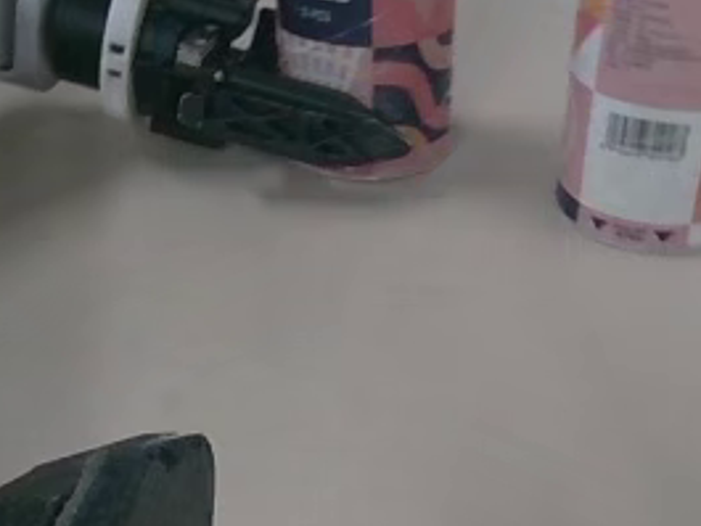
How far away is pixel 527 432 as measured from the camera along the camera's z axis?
0.280 m

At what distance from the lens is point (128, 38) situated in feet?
1.332

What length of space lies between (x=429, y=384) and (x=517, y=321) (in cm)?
4.3

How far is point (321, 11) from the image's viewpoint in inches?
15.08

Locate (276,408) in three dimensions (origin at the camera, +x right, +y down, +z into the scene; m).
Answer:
(-0.020, 0.041, 0.294)

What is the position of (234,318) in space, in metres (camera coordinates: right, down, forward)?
(-0.036, 0.018, 0.332)

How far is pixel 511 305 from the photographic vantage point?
0.333 metres

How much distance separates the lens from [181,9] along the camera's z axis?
0.409 metres

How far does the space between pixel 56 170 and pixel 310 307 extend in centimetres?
14.1

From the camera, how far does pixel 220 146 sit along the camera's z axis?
0.423 m

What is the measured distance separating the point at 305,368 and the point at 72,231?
11.9 centimetres

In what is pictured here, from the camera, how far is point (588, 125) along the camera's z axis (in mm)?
359

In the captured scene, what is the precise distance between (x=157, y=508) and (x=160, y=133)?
0.354 meters

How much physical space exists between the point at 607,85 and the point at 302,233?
0.384ft

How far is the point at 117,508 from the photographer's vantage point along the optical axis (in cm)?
7.6

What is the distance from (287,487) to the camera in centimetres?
26.5

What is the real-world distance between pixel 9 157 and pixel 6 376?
14.4cm

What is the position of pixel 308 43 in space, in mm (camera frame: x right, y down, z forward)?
(-14, -80, 392)
